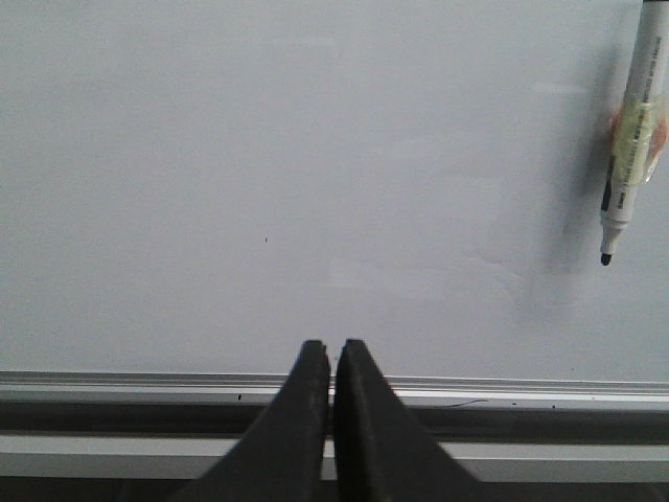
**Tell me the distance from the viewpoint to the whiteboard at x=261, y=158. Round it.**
It's roughly 26 centimeters from the lens.

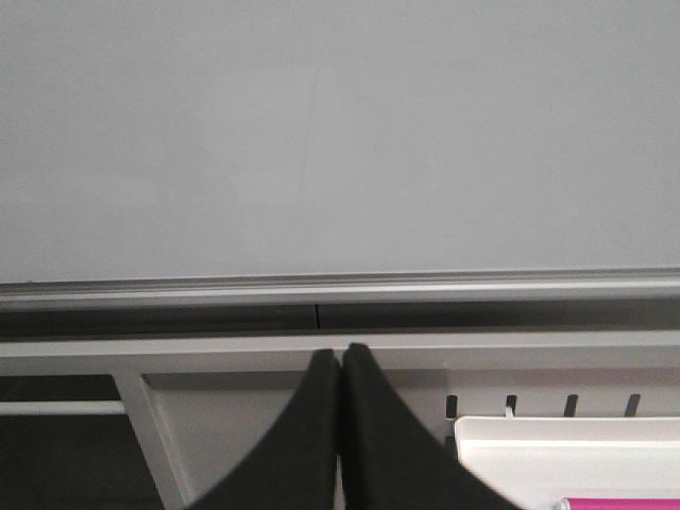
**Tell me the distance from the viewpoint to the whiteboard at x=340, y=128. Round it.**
It's roughly 27 centimeters from the lens.

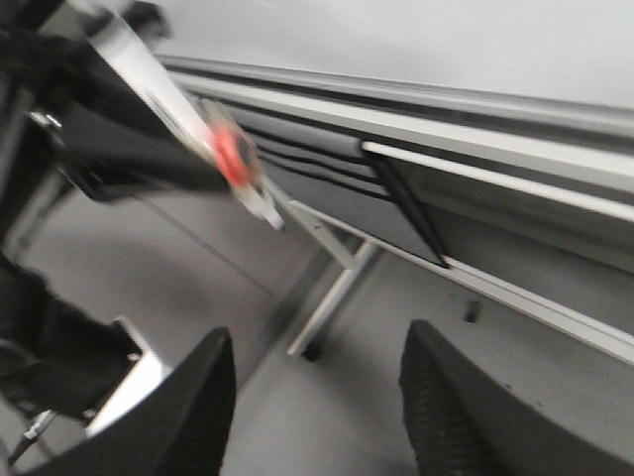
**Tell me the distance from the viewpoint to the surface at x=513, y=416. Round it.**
It's roughly 7 centimeters from the lens.

